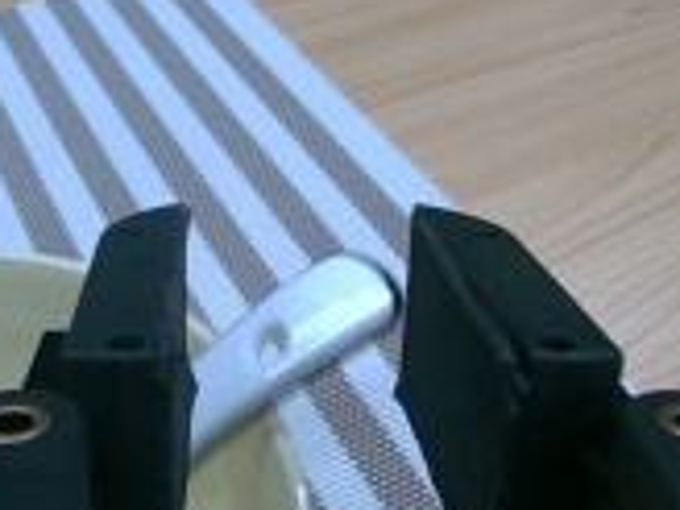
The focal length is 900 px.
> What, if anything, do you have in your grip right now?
Nothing seems gripped yet; the jaws are open
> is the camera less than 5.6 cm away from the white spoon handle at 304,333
no
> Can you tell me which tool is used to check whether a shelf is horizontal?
A spirit level
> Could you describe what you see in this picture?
Two black gripper jaws are open around a white handle with a hole in it, which rests over a cream-coloured dish on a striped mat on a wooden surface.
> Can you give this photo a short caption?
White handle between open gripper jaws
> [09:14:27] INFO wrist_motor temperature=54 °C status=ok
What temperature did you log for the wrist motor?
The wrist motor temperature was logged as 54 °C.
